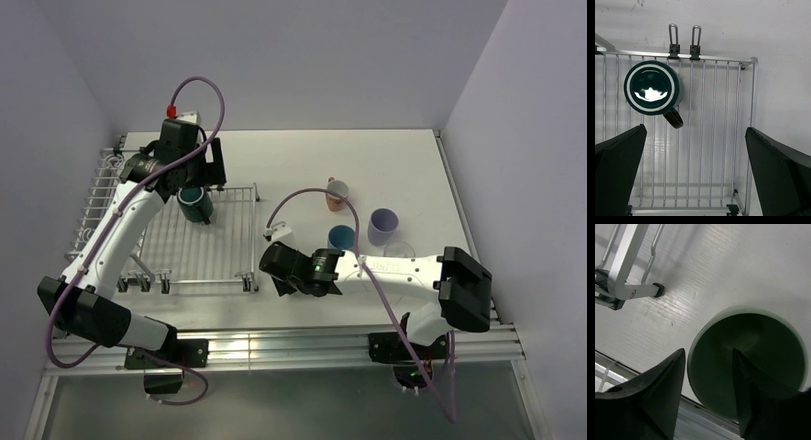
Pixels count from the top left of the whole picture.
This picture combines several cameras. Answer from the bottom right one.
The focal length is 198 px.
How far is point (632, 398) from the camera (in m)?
0.061
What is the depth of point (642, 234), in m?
0.124
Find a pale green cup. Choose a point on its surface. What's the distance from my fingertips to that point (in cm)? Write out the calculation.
Where the fingertips would meet: pixel (707, 354), depth ≈ 14.9 cm
Pale green cup: pixel (756, 353), depth ≈ 19.9 cm
Ahead = object depth − fingertip depth = 19.9 − 14.9 = 5.0 cm
Right of the fingertips ≈ 4.7 cm
Down from the fingertips ≈ 0.6 cm
Total distance = √(ahead² + right² + down²) = √(5.0² + 4.7² + 0.6²) = 6.9 cm
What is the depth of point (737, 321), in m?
0.204
